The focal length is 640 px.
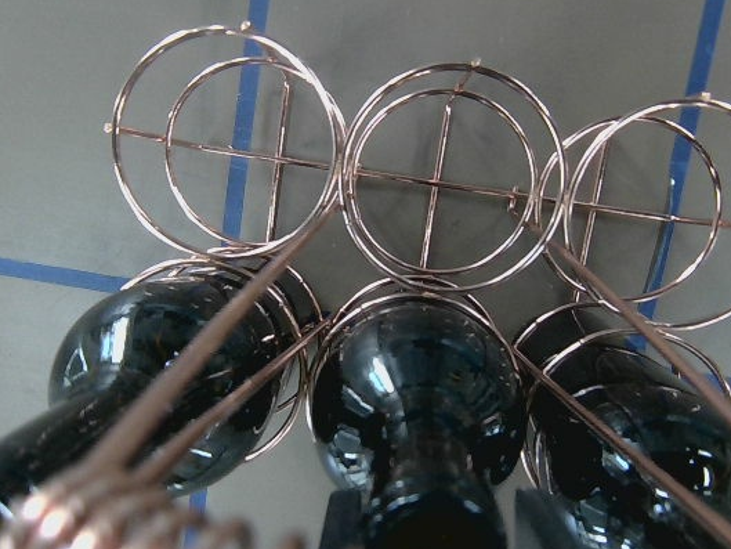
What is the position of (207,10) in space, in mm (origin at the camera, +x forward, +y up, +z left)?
(348, 141, 84)

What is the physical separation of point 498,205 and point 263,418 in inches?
7.70

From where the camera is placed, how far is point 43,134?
365mm

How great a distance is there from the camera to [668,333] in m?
0.35

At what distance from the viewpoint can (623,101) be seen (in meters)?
0.34

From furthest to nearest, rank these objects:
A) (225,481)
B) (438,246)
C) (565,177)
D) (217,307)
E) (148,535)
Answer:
1. (225,481)
2. (438,246)
3. (565,177)
4. (217,307)
5. (148,535)

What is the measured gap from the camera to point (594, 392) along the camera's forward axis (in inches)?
8.71

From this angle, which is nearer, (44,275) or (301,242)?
(301,242)

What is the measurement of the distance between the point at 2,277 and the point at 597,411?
336 millimetres

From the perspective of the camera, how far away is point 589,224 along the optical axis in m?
0.35

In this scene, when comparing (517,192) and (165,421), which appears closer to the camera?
(165,421)

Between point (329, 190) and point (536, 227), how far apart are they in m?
0.11

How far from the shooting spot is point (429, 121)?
0.35 metres

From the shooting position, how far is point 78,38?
35.6 centimetres

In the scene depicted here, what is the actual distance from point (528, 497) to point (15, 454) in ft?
0.38

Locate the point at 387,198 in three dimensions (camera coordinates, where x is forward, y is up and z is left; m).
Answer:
(0.354, 0.042, -0.012)

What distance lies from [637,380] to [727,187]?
177mm

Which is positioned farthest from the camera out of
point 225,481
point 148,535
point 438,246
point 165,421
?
point 225,481

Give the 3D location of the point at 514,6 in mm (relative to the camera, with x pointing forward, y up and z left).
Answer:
(335, 141, -79)

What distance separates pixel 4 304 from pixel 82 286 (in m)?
0.05

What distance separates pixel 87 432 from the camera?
14.5cm

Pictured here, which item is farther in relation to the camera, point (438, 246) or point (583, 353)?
point (438, 246)

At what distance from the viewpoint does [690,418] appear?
192mm
